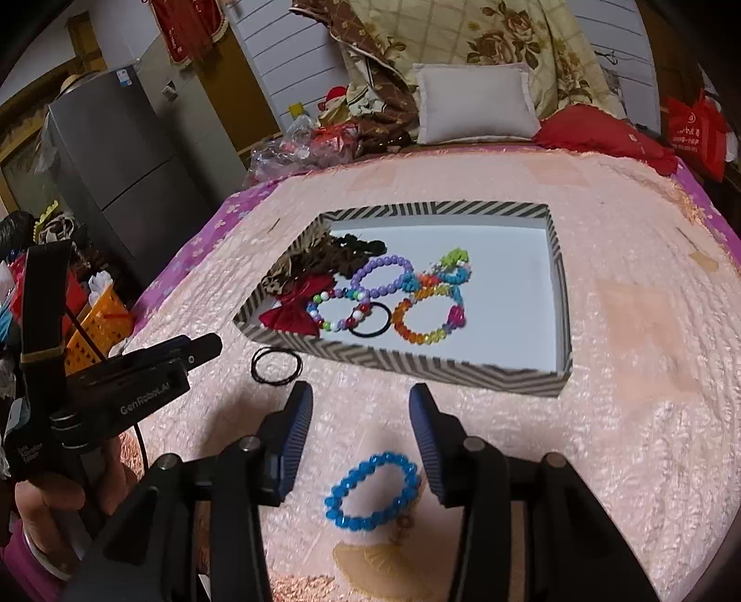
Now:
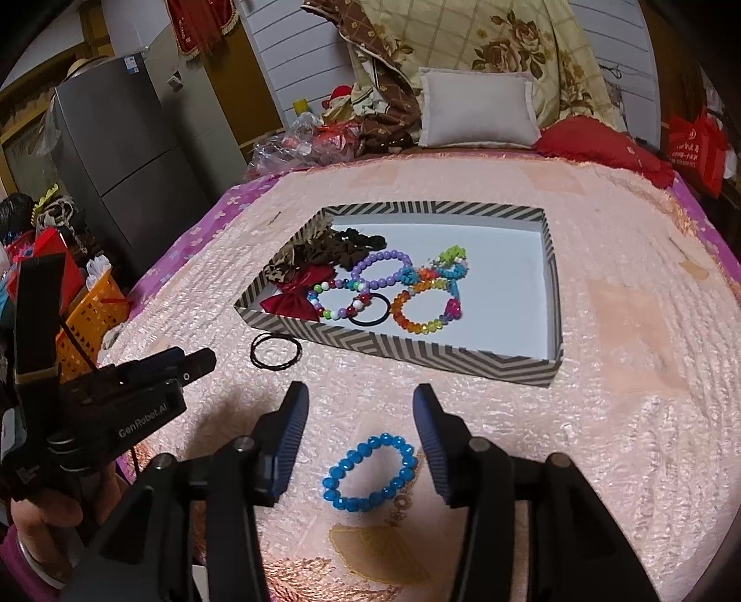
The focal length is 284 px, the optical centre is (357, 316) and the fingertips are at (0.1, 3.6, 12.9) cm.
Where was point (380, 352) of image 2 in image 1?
[381, 365]
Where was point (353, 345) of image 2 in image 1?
[353, 359]
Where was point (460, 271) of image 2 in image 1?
[462, 275]
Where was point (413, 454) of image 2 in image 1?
[415, 473]
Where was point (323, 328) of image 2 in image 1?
[322, 343]
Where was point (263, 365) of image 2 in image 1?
[264, 381]
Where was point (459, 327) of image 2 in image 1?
[463, 338]
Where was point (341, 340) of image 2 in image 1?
[341, 354]
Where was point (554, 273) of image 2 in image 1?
[561, 274]
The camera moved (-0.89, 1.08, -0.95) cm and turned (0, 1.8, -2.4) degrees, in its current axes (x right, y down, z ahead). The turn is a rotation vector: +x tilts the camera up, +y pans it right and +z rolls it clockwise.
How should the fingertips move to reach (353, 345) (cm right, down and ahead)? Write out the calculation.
Same point in image 1: (353, 359)
Lens distortion: small
Without the rotation = (353, 359) rotated by (0, -1.8, 2.4) degrees = (342, 359)
Shift in y = 359 − 345 = 14 px
Pixels from centre = 359 − 316 = 43 px
Depth = (focal length × move down − pixels from centre × move ahead) ÷ shift = (284 × 1.08 − 43 × (-0.95)) ÷ 14 = (306.72 − (-40.85)) ÷ 14 = 347.57 ÷ 14 = 24.8 cm
Right of the camera = (x − centre x) × depth ÷ focal length = (353 − 357) × 24.8 ÷ 284 = -0.3 cm
Down from the camera = (y − centre y) × depth ÷ focal length = (345 − 316) × 24.8 ÷ 284 = 2.5 cm
From the fingertips = (right, down, depth) − fingertips = (-0.3, 2.5, 24.8) − (0.1, 3.6, 12.9) = (-0.4, -1.1, 11.9) cm
Would the fingertips close on that exact spot? no
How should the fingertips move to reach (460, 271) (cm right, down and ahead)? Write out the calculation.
Same point in image 1: (462, 275)
Lens distortion: small
Without the rotation = (462, 275) rotated by (0, -1.8, 2.4) degrees = (454, 280)
Shift in y = 280 − 271 = 9 px, too small to triangulate
Depth by eye ≈ 28.0 cm
Right of the camera ≈ 10.7 cm
Down from the camera ≈ -4.7 cm
From the fingertips = (right, down, depth) − fingertips = (10.7, -4.7, 28.0) − (0.1, 3.6, 12.9) = (10.6, -8.3, 15.1) cm
Would the fingertips close on that exact spot? no
